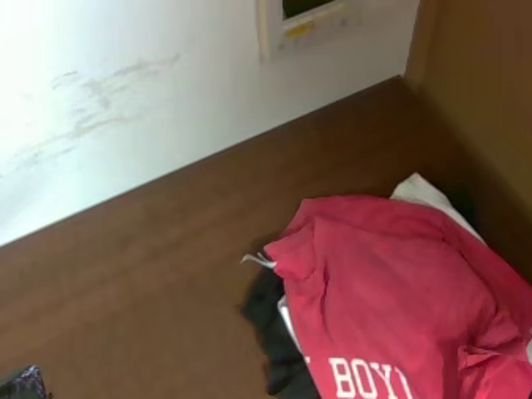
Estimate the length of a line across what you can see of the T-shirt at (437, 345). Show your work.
Physical span ≈ 23.7 cm
Endpoints: (300, 345), (524, 345)
Span in pixels = 524 − 300 = 224 px
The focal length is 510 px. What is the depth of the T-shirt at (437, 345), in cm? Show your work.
Depth = focal length × physical span ÷ span in pixels = 510 × 23.7 ÷ 224 = 54.0 cm
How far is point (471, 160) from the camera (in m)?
0.71
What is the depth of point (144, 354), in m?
0.58
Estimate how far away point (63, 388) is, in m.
0.56
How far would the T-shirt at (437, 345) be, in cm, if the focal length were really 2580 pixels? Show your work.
Depth = focal length × physical span ÷ span in pixels = 2580 × 23.7 ÷ 224 = 273.0 cm
